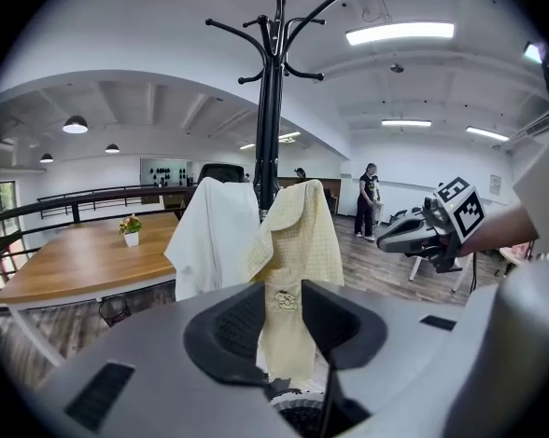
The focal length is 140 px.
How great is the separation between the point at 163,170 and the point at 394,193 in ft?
31.194

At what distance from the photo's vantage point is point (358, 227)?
2.944m

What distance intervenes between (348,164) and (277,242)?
5.269m

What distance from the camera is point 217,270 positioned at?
28.9 cm

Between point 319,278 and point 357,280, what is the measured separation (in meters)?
1.705

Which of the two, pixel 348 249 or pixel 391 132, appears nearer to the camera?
pixel 348 249

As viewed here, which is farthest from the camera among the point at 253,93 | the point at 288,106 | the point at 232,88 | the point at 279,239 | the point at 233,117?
the point at 233,117

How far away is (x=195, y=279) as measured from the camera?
0.900ft

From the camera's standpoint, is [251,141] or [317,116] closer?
[317,116]

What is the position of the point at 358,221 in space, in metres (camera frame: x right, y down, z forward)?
(1.934, 0.061, 2.913)

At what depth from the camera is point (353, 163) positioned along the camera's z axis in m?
4.276

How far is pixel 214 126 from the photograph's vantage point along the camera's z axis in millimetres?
4979

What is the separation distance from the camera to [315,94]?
236.3 cm

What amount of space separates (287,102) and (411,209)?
4.412 m

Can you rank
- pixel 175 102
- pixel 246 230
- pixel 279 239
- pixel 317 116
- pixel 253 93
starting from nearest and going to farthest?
pixel 279 239, pixel 246 230, pixel 253 93, pixel 317 116, pixel 175 102

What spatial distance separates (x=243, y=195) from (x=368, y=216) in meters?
3.271

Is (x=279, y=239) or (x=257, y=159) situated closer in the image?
(x=279, y=239)

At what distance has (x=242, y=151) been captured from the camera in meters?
6.294

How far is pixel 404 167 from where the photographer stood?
3142mm

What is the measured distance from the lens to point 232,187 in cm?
28.6

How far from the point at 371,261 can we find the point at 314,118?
9.684 ft

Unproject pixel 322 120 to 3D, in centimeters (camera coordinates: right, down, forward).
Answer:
(109.7, -228.3, 273.0)

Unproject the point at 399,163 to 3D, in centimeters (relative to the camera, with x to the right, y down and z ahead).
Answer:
(381.4, -170.0, 324.1)
